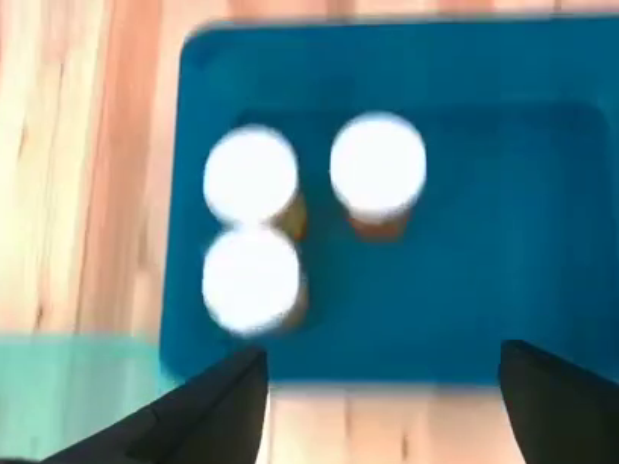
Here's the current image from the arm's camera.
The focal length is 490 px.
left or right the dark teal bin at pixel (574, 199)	right
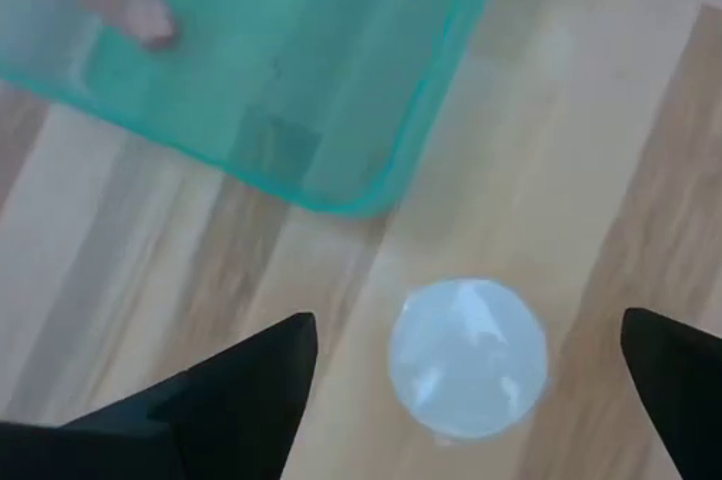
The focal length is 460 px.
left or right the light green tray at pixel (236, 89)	left
